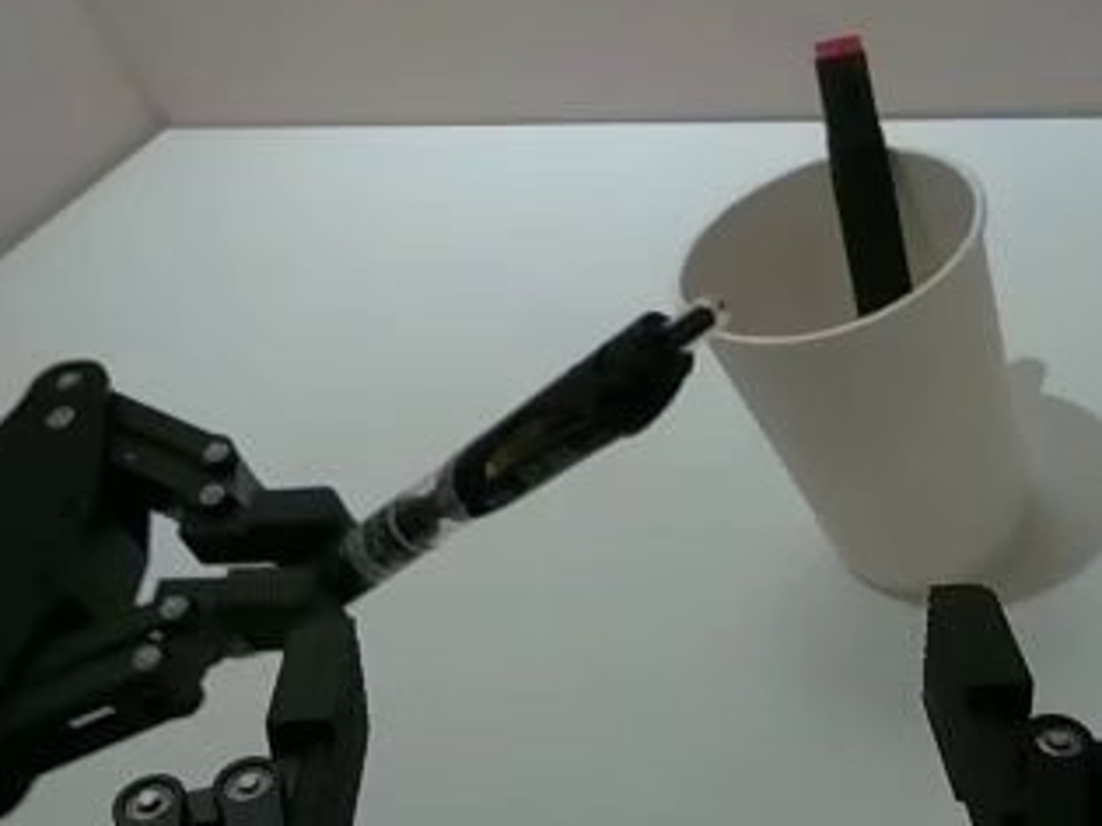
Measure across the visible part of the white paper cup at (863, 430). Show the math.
Real size ≈ 12.4 cm
Edge pixels: (819, 161), (890, 589)
Size in the image = sqrt((890 - 819)^2 + (589 - 161)^2) = 434 px
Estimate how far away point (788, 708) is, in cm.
38.5
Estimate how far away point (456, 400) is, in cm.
56.2
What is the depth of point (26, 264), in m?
0.855
